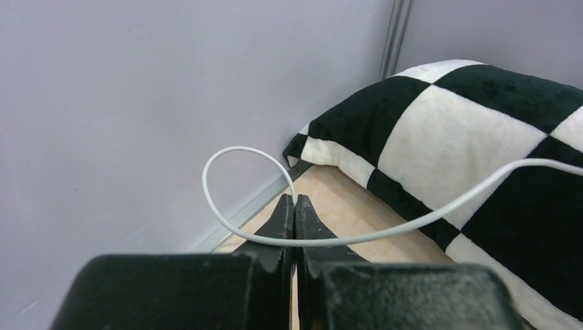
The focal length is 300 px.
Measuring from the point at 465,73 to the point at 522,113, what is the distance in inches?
4.25

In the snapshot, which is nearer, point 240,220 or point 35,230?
point 35,230

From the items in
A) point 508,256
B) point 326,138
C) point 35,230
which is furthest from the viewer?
point 326,138

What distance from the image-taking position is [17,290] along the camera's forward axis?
0.29 m

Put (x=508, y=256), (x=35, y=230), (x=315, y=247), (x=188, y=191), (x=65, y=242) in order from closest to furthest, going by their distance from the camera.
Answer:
(x=315, y=247) < (x=35, y=230) < (x=65, y=242) < (x=508, y=256) < (x=188, y=191)

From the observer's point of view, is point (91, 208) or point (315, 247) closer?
point (315, 247)

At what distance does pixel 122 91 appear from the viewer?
0.919 feet

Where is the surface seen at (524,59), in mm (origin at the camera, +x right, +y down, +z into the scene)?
(427, -197, 548)

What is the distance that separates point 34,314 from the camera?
12.23 inches

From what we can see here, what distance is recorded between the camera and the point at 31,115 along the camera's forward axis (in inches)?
9.15

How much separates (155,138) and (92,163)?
66mm

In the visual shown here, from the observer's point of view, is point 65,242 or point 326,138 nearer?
point 65,242

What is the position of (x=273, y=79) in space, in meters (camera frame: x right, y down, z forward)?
(-0.034, -0.128, 0.445)

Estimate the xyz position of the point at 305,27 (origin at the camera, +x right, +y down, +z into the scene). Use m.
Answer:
(0.014, -0.208, 0.448)

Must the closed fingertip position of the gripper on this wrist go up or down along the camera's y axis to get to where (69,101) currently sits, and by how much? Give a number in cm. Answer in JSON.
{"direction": "up", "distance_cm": 7.3}

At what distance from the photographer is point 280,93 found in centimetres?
47.2

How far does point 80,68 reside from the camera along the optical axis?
0.24 m

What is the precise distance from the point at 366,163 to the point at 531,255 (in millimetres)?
234

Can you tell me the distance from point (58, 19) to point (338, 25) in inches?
16.03

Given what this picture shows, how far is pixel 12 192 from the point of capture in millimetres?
246

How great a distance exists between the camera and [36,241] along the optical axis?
28.0 cm

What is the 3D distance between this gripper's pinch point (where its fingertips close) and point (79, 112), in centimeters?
23.0

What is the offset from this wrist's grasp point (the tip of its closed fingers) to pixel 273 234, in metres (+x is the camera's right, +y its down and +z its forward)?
(-0.007, 0.003, -0.054)

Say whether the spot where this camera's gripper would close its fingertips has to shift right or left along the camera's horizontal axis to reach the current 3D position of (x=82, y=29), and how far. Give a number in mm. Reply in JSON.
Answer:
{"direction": "left", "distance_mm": 170}

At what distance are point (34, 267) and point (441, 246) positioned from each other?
46.8cm

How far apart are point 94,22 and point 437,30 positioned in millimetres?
618

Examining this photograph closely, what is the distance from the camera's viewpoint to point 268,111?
0.47 metres
